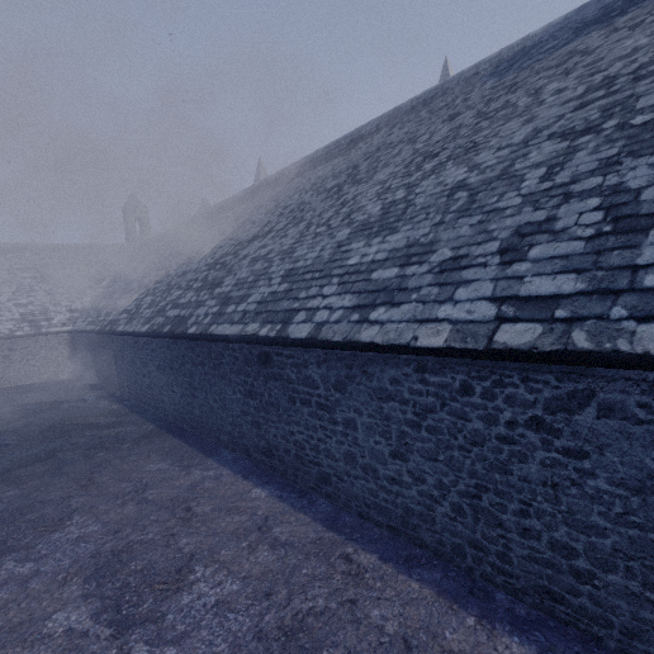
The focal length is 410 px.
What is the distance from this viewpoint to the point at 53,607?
507 centimetres

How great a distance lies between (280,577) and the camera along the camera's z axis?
510 centimetres

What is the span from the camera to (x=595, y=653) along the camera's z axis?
3471mm

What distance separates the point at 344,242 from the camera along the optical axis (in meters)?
8.14

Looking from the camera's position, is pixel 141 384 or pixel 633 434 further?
pixel 141 384

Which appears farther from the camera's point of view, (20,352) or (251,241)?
(20,352)

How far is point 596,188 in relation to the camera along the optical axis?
4.55 metres

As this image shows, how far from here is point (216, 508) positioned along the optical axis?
7109mm

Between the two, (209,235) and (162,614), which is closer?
(162,614)

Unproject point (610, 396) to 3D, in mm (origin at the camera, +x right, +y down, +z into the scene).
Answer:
(2451, 600, 3325)

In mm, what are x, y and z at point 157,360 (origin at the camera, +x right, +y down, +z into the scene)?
(-5450, 1130, 13502)

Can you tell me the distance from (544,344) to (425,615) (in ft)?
10.4

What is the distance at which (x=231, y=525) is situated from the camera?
6.50 m

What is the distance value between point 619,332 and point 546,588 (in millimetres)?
2781

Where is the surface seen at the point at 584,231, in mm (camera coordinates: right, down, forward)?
(2757, -1014, 4221)

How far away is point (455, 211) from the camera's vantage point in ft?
20.4

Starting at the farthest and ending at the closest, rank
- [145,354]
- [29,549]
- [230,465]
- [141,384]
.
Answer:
[141,384], [145,354], [230,465], [29,549]

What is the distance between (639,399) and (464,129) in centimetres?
673

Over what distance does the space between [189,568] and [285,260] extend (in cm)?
642

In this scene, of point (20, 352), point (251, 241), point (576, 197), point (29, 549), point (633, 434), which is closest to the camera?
point (633, 434)

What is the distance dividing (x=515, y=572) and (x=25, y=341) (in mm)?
28667

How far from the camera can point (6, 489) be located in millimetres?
9039

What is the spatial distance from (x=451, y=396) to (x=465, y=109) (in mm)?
7290
